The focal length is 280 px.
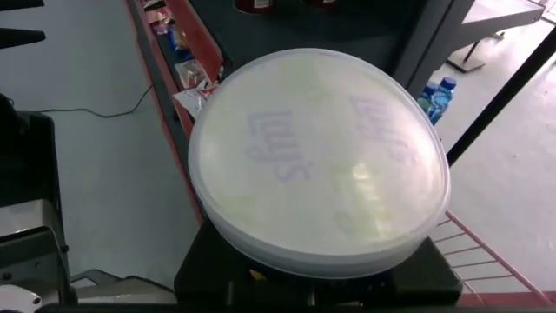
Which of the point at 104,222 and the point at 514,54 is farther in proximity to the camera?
the point at 514,54

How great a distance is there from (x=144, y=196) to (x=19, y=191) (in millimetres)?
839

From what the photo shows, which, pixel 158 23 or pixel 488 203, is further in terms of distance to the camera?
pixel 488 203

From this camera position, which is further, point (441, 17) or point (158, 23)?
point (158, 23)

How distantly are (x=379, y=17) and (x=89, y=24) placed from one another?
226.8 centimetres

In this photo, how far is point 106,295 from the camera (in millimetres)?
761

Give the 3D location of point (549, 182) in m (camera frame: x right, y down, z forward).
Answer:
(1.557, 0.140, 1.586)

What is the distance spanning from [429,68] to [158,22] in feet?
3.520

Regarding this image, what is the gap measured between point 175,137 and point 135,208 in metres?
0.346

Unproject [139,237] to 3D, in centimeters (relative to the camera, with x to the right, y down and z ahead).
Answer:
(-53.3, 31.6, 110.8)

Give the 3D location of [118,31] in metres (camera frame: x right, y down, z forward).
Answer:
(-1.092, -0.877, 1.959)

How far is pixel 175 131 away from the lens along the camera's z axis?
4.282ft

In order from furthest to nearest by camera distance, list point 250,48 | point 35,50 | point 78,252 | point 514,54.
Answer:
point 514,54 > point 35,50 > point 78,252 > point 250,48

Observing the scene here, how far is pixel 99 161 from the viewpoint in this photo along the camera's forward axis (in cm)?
131.6

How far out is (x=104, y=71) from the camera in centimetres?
169.9

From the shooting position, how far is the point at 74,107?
1.514 metres

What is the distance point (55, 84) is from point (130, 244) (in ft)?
3.813

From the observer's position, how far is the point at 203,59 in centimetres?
39.2

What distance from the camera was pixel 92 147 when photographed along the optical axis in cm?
136.3

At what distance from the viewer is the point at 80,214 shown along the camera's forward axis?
3.801ft

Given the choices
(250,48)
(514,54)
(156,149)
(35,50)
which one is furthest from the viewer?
(514,54)

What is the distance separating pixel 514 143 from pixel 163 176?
2.064 m

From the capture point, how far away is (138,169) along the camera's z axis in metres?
1.296
